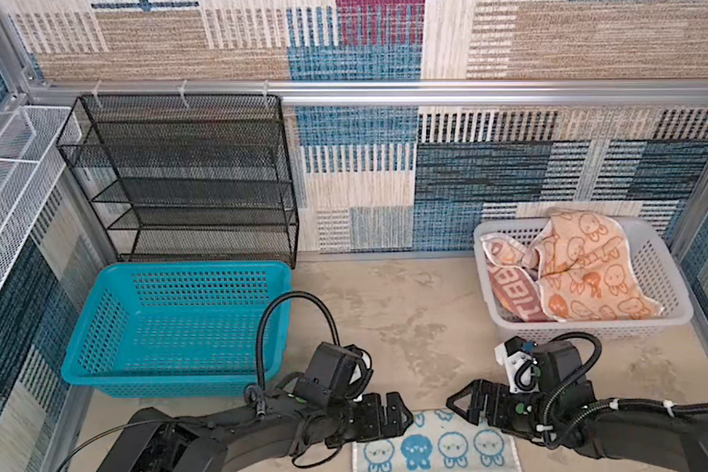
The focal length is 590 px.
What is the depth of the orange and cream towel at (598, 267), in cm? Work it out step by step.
Edge pixels: (598, 213), (598, 321)
Real size: about 21.1 cm
Size in the image = 321 - 213 = 108 px
Distance from the camera = focal length * real size / size in the image = 590 * 21.1 / 108 = 115.3 cm
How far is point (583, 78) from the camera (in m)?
0.97
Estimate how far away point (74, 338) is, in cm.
97.5
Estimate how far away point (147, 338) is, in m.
1.11
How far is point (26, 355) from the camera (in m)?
0.96
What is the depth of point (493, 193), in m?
1.16
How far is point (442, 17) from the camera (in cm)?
88.4
